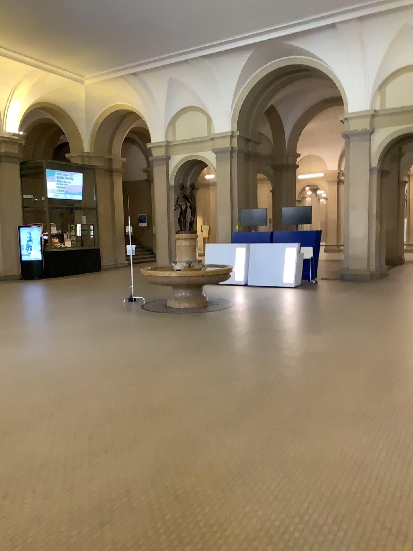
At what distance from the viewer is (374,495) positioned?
2.69 meters

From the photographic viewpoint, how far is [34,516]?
2.55 m

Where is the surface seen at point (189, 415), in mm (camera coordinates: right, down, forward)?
(-138, 1236, 3871)

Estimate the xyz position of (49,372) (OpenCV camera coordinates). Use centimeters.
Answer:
(-170, 112, 498)

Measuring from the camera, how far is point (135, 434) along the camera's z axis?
11.6 ft

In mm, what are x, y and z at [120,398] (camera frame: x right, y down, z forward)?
(-798, 1206, 4281)

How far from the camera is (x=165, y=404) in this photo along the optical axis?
4.11m

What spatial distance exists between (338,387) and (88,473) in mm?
2494

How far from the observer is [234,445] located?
3340mm

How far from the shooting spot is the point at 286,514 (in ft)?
8.30

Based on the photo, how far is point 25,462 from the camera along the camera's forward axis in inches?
124

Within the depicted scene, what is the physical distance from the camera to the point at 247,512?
8.38 feet

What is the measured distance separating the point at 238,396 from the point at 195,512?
1760 millimetres

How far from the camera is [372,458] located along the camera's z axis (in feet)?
10.2
